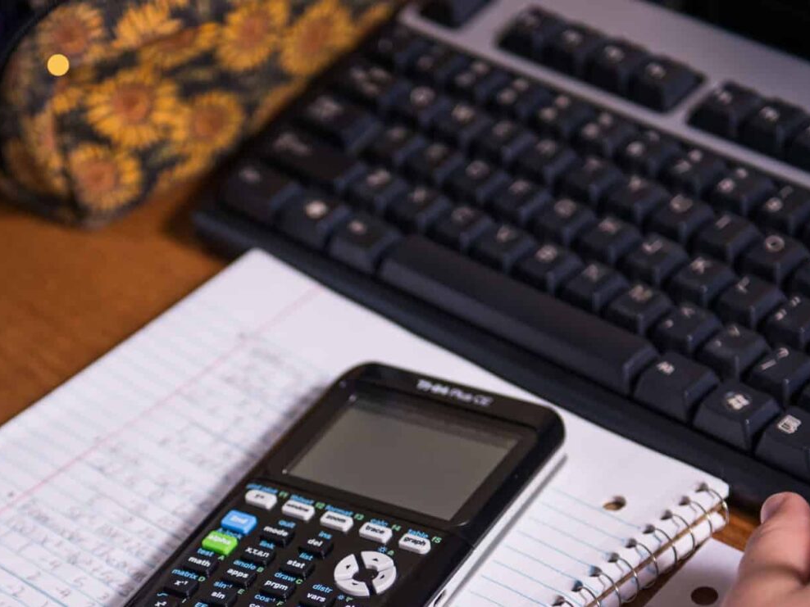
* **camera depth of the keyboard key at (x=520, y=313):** 80.9 cm
